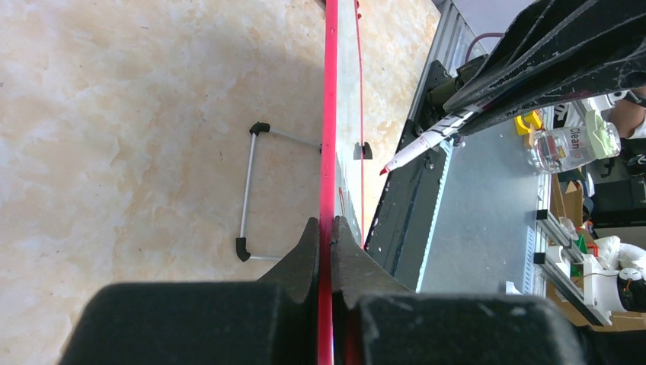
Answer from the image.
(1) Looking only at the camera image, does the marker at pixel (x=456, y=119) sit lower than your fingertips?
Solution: no
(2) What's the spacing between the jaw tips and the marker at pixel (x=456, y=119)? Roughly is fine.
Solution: 0.10 m
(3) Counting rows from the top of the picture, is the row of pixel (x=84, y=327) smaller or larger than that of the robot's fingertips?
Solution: larger
